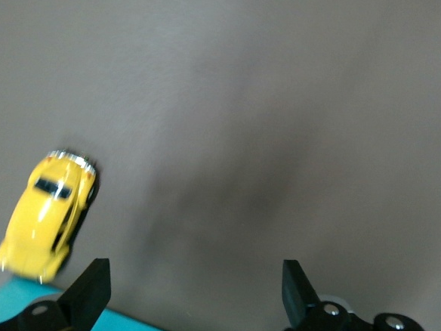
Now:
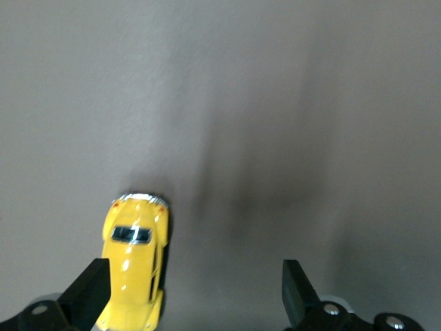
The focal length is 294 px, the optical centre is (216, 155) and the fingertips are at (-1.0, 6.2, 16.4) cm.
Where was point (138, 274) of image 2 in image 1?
[48, 226]
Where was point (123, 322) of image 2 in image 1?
[22, 265]
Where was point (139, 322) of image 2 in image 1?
[37, 268]
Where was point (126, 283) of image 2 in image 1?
[35, 230]
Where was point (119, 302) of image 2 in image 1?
[24, 248]
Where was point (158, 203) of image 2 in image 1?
[88, 169]
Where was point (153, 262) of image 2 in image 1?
[64, 219]
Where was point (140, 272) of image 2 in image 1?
[50, 225]
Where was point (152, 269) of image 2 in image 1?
[62, 225]
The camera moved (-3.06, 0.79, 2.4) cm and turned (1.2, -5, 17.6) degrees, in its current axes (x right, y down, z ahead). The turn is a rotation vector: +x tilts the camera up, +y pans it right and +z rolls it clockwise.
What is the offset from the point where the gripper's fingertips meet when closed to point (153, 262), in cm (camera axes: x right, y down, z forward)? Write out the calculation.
In image 1: (64, 219)
Lens distortion: small
Without the rotation = (64, 219) rotated by (-1.2, 5, -17.6) degrees = (120, 261)
Parallax in x = 120 - 153 = -33 px
Pixels from centre = 120 - 216 = -96 px
Depth = (focal length · move right - pixels from centre · move ahead) / parallax = (294 · (-3.06) - (-96) · 2.4) / (-33) = (-899.64 - (-230.4)) / (-33) = -669.24 / (-33) = 20.3 cm
Right of the camera = (x - centre x) · depth / focal length = (153 - 216) · 20.3 / 294 = -4.4 cm
Down from the camera = (y - centre y) · depth / focal length = (262 - 155) · 20.3 / 294 = 7.4 cm
From the fingertips = (right, down, depth) - fingertips = (-4.4, 7.4, 20.3) - (-1.0, 6.2, 16.4) = (-3.4, 1.2, 3.9) cm
Between the fingers? no
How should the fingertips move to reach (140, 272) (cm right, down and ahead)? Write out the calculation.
In image 1: (50, 225)
Lens distortion: small
Without the rotation = (50, 225) rotated by (-1.2, 5, -17.6) degrees = (109, 270)
Parallax in x = 109 - 140 = -31 px
Pixels from centre = 109 - 216 = -107 px
Depth = (focal length · move right - pixels from centre · move ahead) / parallax = (294 · (-3.06) - (-107) · 2.4) / (-31) = (-899.64 - (-256.8)) / (-31) = -642.84 / (-31) = 20.7 cm
Right of the camera = (x - centre x) · depth / focal length = (140 - 216) · 20.7 / 294 = -5.4 cm
Down from the camera = (y - centre y) · depth / focal length = (272 - 155) · 20.7 / 294 = 8.2 cm
From the fingertips = (right, down, depth) - fingertips = (-5.4, 8.2, 20.7) - (-1.0, 6.2, 16.4) = (-4.4, 2.0, 4.3) cm
Between the fingers? no
